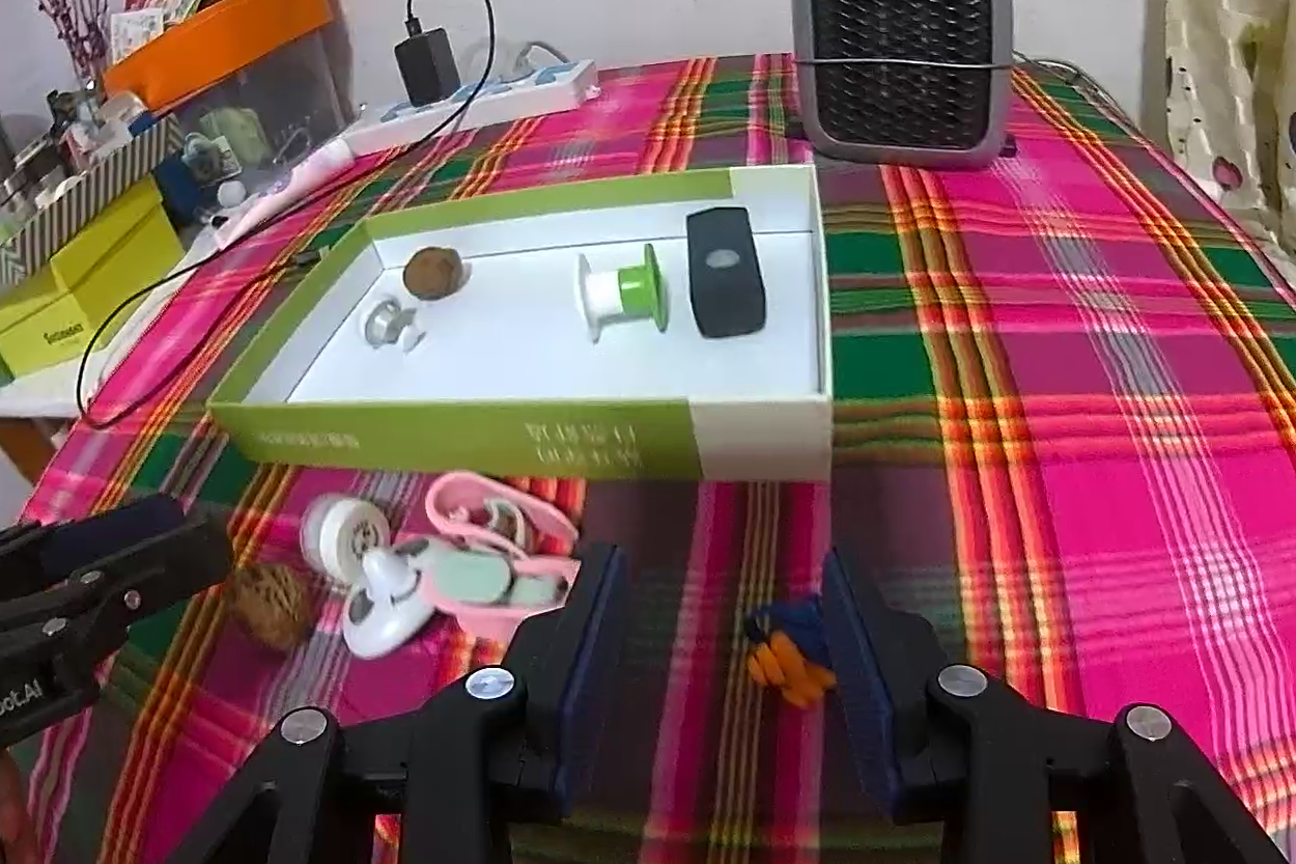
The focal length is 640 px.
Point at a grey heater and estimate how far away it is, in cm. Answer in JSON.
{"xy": [898, 16], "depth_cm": 26.8}
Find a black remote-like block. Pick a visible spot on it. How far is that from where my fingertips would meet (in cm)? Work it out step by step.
Where the fingertips would meet: at (723, 575), depth ~ 12.9 cm
Black remote-like block: at (725, 282), depth ~ 22.5 cm
Forward = object depth - fingertip depth = 22.5 - 12.9 = 9.6 cm
Right of the fingertips ~ 0.1 cm
Down from the fingertips ~ -7.8 cm
Total distance = sqrt(forward**2 + right**2 + down**2) = sqrt(9.6**2 + 0.1**2 + (-7.8)**2) = 12.4 cm
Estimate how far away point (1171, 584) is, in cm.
14.3
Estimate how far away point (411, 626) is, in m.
0.145
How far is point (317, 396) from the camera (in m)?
0.245
